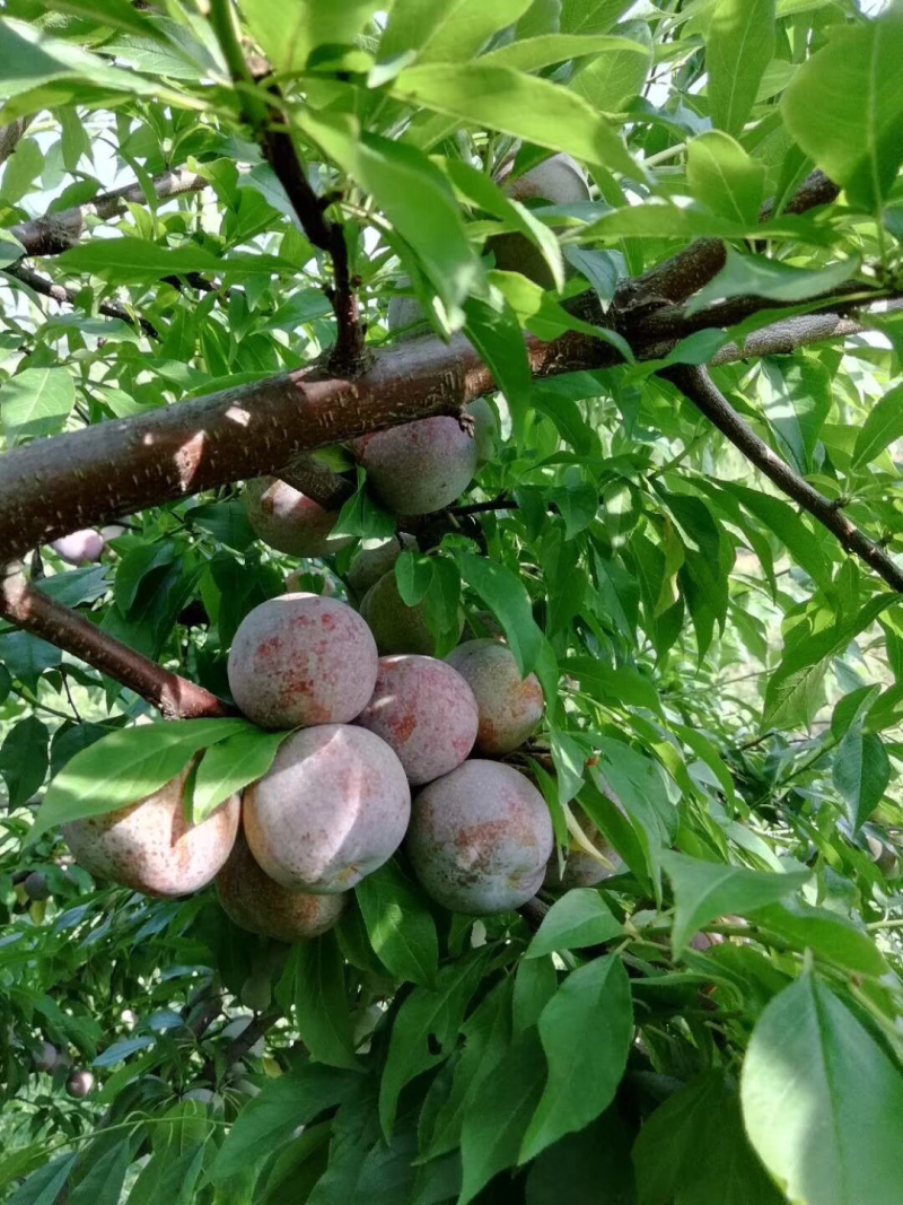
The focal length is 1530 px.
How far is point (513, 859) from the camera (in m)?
0.550
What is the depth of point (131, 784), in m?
0.478
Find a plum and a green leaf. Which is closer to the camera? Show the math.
Plum: pixel (156, 843), depth ≈ 50.9 cm
Green leaf: pixel (517, 110), depth ≈ 34.7 cm
Compare the depths: 34.7 < 50.9
Closer: green leaf
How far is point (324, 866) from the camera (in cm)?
51.3
